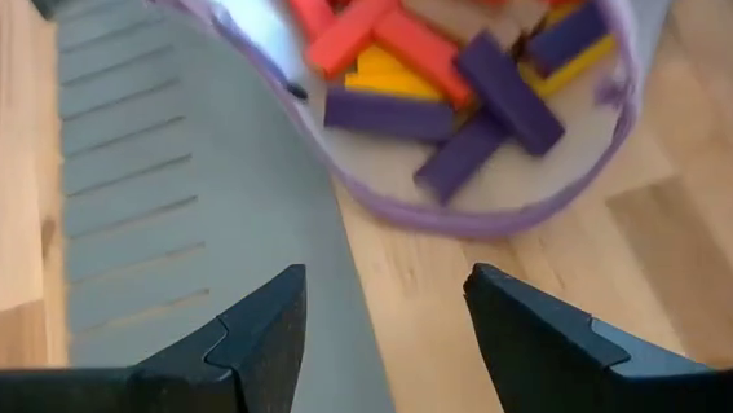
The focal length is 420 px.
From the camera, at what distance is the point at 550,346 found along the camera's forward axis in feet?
0.234

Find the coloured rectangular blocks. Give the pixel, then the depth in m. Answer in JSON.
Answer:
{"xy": [455, 79], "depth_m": 0.245}

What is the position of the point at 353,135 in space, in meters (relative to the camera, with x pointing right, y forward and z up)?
(-0.008, 0.267, 0.045)

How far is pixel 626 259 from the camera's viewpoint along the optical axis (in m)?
0.231

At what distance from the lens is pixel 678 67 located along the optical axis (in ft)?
0.865

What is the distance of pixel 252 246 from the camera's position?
0.258 meters

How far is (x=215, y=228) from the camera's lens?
0.868 ft

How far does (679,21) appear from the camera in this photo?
0.274 meters

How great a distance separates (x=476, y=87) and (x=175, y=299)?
218 millimetres

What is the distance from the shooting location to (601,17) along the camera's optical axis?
0.823 feet

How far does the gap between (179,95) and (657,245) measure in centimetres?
32.0

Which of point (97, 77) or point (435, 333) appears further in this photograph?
point (97, 77)

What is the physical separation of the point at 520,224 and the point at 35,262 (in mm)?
313

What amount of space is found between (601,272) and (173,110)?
294 millimetres

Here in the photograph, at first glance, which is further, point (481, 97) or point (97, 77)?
point (97, 77)

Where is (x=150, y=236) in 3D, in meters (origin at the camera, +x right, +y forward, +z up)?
(-0.141, 0.268, -0.019)

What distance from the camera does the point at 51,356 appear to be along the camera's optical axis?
251mm
